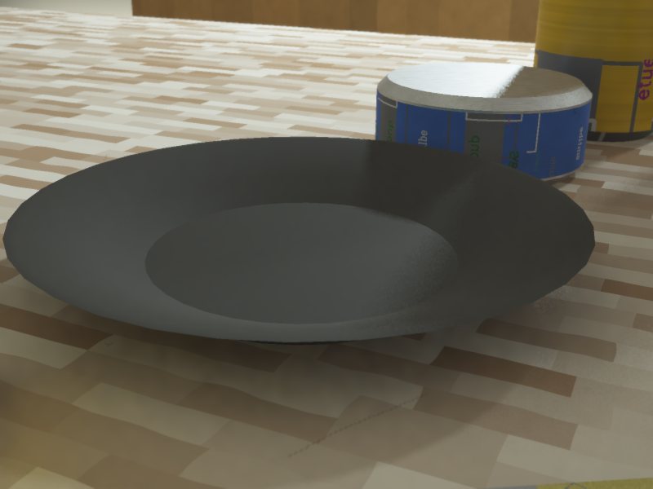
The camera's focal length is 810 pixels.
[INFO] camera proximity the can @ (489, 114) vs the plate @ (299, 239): The plate.
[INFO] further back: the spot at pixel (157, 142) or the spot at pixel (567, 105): The spot at pixel (157, 142).
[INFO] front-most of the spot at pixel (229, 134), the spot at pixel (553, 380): The spot at pixel (553, 380).
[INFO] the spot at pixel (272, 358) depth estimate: 187 mm.
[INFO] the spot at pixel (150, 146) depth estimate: 358 mm.
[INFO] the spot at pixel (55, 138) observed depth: 368 mm.
